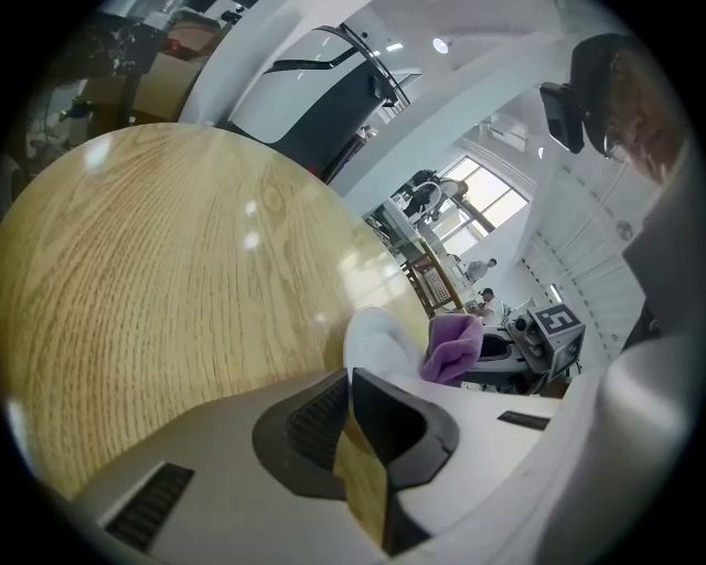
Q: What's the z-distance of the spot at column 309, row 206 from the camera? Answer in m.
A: 0.232 meters
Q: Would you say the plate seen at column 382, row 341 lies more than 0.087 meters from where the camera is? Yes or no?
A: Yes
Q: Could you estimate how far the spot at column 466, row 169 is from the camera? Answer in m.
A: 3.559 meters
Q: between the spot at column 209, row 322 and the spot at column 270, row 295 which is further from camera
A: The spot at column 270, row 295
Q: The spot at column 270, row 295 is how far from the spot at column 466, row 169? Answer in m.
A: 5.682 meters
